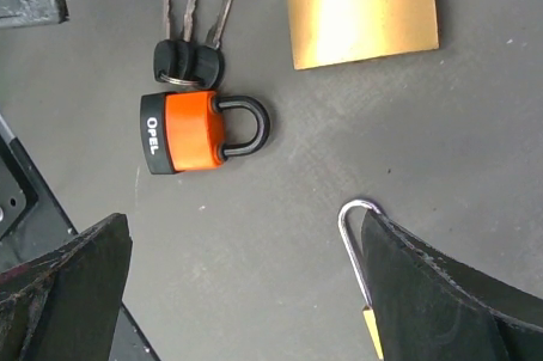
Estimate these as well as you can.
Operator: With pixel x increasing to the right, is the orange-and-black padlock's x-coordinate minus the image centre's x positive or negative?
Robot: negative
Operator: If the photo were rotated 180 degrees, which side would the orange-and-black padlock end up on, left or right?
Robot: right
